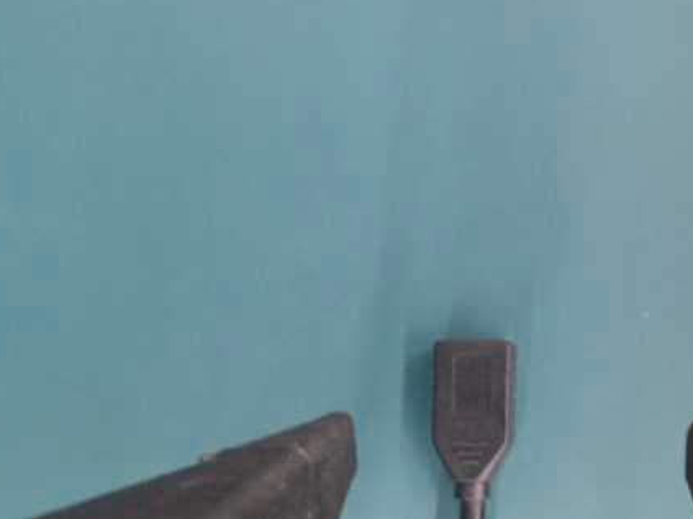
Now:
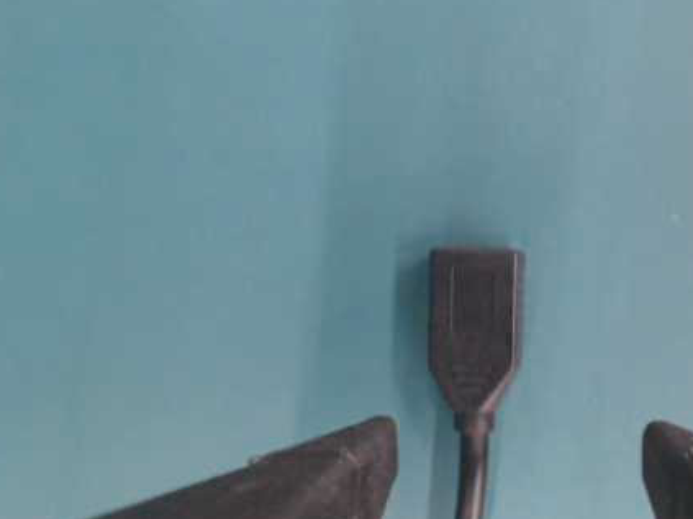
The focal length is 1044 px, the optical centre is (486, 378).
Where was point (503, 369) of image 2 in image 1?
[499, 443]
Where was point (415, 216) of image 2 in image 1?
[421, 315]
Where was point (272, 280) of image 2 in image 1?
[297, 370]
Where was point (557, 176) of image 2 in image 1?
[543, 279]
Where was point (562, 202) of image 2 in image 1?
[548, 302]
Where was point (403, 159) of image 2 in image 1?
[411, 266]
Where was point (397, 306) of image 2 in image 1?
[405, 392]
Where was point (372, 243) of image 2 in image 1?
[384, 337]
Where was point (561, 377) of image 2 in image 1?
[548, 453]
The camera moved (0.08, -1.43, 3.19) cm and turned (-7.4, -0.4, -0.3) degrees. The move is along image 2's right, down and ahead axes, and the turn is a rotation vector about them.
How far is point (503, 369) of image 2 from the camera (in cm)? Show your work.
In image 1: (499, 443)
Lens distortion: small
Corrected for the turn = (499, 443) rotated by (7.4, 0.4, 0.3) degrees = (506, 308)
Parallax in y = 308 − 369 = -61 px
Pixels from centre = 308 − 378 = -70 px
Depth = (focal length × move down − pixels from centre × move ahead) / parallax = (1044 × (-1.43) − (-70) × 3.19) / (-61) = (-1492.92 − (-223.3)) / (-61) = -1269.62 / (-61) = 20.8 cm
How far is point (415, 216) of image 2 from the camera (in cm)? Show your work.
In image 1: (421, 315)
Lens distortion: small
Corrected for the turn = (421, 315) rotated by (7.4, 0.4, 0.3) degrees = (428, 178)
Parallax in y = 178 − 216 = -38 px
Pixels from centre = 178 − 378 = -200 px
Depth = (focal length × move down − pixels from centre × move ahead) / parallax = (1044 × (-1.43) − (-200) × 3.19) / (-38) = (-1492.92 − (-638)) / (-38) = -854.92 / (-38) = 22.5 cm
